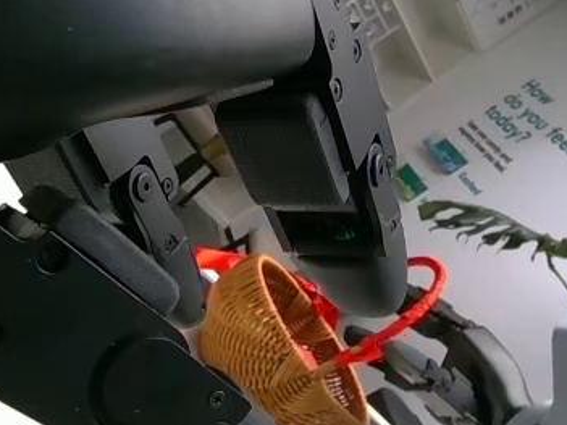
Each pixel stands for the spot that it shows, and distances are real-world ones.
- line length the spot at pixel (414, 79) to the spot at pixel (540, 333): 7ft.
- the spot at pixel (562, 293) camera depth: 10ft.
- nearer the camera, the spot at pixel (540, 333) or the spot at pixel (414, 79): The spot at pixel (540, 333).
